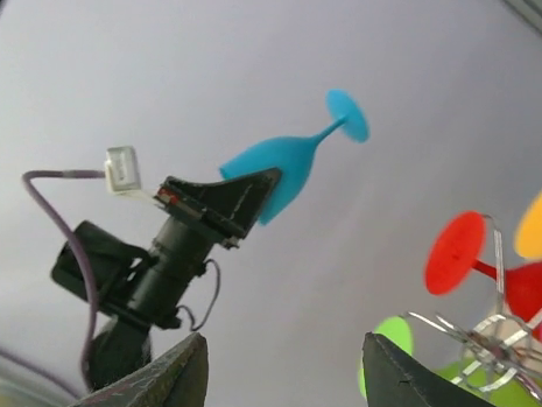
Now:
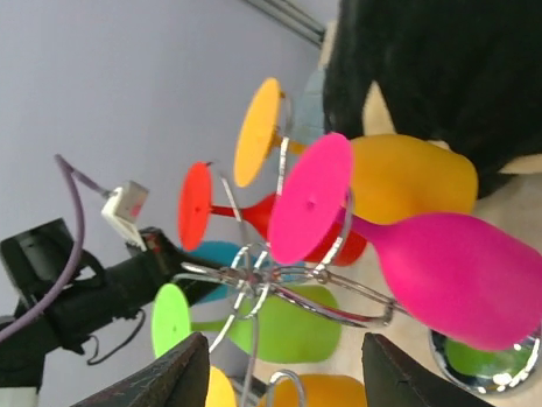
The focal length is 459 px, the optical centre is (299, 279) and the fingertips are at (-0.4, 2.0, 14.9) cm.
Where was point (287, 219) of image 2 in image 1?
out of view
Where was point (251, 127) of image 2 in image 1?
out of view
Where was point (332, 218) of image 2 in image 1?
out of view
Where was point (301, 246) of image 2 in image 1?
out of view
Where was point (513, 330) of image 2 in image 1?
out of view
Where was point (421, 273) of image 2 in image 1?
out of view
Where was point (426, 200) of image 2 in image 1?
out of view
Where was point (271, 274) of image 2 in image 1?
[516, 353]
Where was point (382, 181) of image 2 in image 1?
out of view
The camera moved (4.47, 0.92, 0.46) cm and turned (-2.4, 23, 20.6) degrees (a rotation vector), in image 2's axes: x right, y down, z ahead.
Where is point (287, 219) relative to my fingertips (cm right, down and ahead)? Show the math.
In image 1: out of view, so can't triangulate
Depth by eye ~ 25.8 cm
Right of the camera = (x - centre x) * depth / focal length = (287 - 299) * 25.8 / 459 = -0.7 cm
Down from the camera = (y - centre y) * depth / focal length = (219 - 279) * 25.8 / 459 = -3.4 cm
From the fingertips = (right, down, depth) - fingertips = (-0.7, -3.4, 25.8) - (-0.4, 2.0, 14.9) = (-0.3, -5.4, 10.9) cm
Between the fingers? no
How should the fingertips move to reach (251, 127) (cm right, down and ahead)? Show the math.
In image 1: out of view, so can't triangulate
Depth by eye ~ 32.3 cm
Right of the camera = (x - centre x) * depth / focal length = (251 - 299) * 32.3 / 459 = -3.4 cm
Down from the camera = (y - centre y) * depth / focal length = (127 - 279) * 32.3 / 459 = -10.7 cm
From the fingertips = (right, down, depth) - fingertips = (-3.4, -10.7, 32.3) - (-0.4, 2.0, 14.9) = (-3.0, -12.7, 17.4) cm
Between the fingers? no
